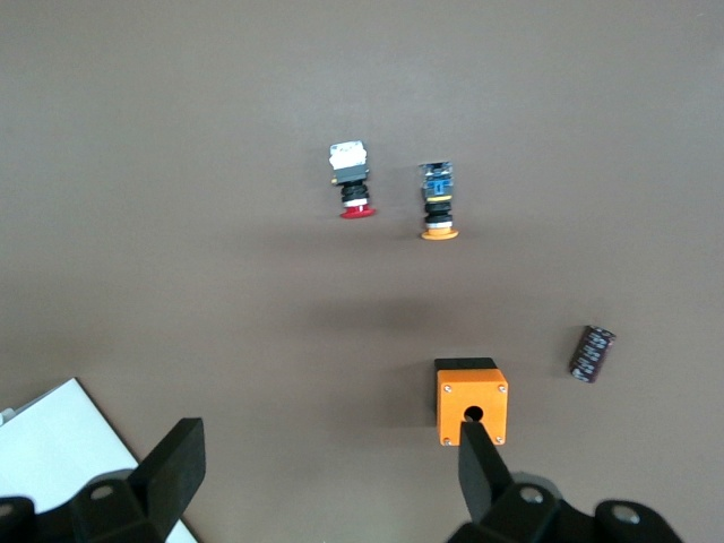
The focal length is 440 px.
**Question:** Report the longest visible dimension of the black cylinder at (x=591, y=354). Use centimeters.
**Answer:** Estimated 6.6 centimeters.

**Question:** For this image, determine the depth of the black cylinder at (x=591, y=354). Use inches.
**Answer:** The black cylinder at (x=591, y=354) sits about 19.8 inches away.

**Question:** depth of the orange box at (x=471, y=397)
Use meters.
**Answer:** The orange box at (x=471, y=397) sits about 0.477 meters away.

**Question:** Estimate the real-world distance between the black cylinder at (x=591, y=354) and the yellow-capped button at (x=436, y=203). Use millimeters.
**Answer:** approx 255 millimeters

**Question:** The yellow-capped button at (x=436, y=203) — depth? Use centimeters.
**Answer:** About 45.7 centimeters from the camera.

